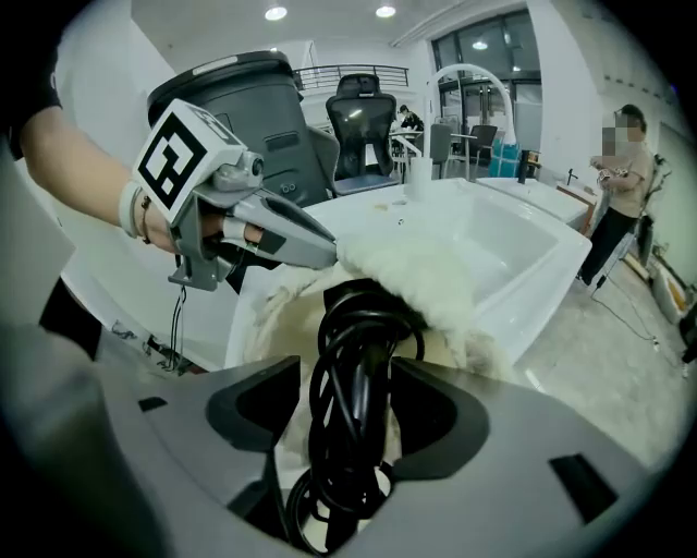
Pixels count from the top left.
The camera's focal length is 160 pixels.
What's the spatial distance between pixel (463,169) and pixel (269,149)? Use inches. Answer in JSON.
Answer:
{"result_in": 124.6}
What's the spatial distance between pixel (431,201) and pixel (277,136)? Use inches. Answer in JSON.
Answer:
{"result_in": 20.8}
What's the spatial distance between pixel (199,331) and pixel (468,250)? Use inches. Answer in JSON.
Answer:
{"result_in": 34.3}
